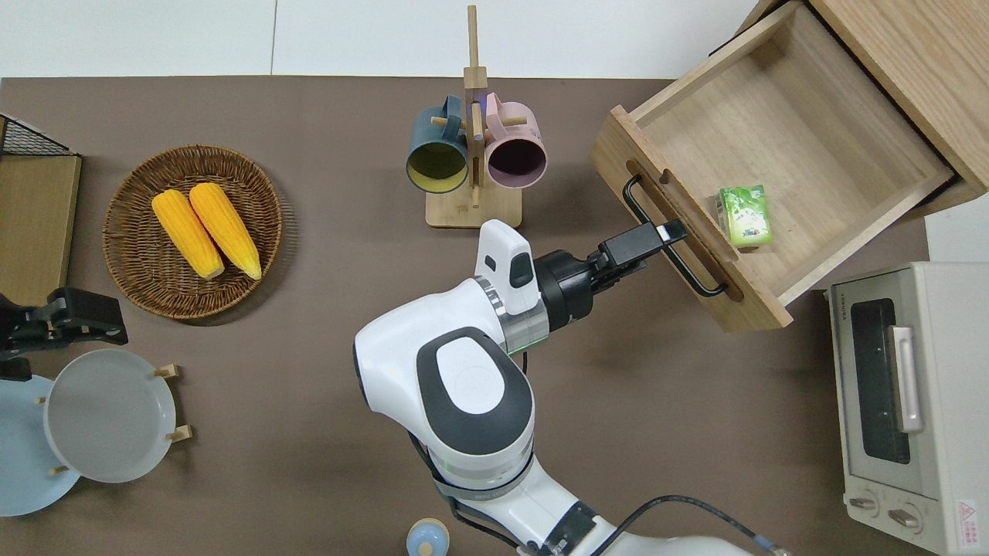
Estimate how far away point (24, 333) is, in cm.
42.6
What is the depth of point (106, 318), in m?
0.462
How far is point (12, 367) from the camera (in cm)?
49.5
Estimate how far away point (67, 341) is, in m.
0.455
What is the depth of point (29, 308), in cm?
42.7
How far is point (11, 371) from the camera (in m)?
0.491
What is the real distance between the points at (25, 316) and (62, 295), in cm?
2.9
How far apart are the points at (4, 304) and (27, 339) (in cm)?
4.2
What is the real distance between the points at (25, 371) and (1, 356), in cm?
7.5
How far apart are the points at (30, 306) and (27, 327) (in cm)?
1.9
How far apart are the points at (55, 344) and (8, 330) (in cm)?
4.9
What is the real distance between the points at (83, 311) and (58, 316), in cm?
1.6
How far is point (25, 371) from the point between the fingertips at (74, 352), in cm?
4.3
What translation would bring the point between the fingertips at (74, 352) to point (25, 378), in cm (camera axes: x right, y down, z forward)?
-3.5, 2.3, -1.4
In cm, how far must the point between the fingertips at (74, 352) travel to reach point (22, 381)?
4.7
